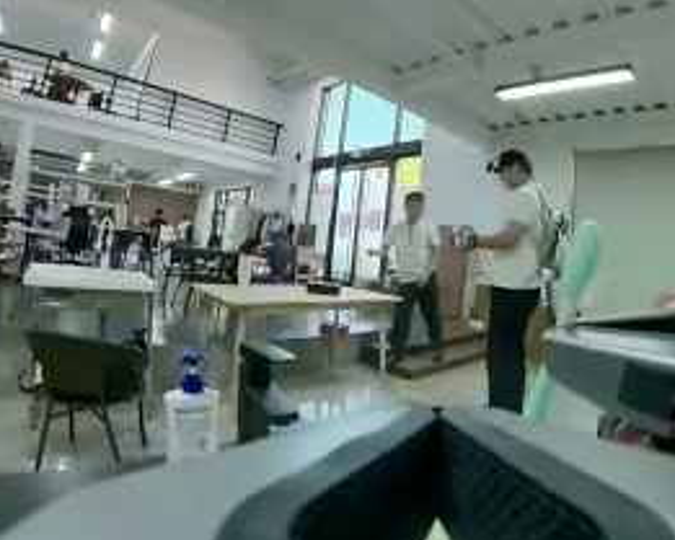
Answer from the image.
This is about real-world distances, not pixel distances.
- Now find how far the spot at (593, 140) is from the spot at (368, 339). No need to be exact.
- 3.0m
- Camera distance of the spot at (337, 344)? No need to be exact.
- 3.1m
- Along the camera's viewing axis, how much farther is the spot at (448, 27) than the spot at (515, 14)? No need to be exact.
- 0.3m
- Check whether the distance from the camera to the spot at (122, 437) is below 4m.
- yes
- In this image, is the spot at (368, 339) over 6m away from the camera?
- no
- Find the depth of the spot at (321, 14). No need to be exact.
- 2.5m
